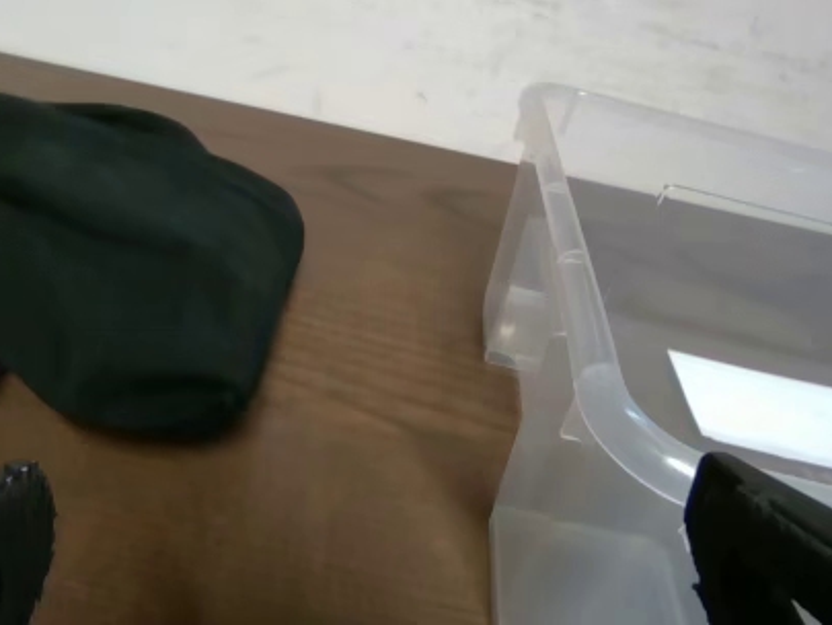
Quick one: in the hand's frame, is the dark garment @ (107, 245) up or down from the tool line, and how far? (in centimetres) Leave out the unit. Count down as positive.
4.2
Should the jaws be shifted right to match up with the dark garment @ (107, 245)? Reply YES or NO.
NO
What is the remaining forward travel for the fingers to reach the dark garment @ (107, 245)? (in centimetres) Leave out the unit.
17.1
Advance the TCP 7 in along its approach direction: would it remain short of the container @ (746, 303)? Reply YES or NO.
YES
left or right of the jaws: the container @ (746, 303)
right
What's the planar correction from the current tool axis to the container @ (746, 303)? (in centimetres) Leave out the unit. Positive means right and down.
[24.2, 13.5]
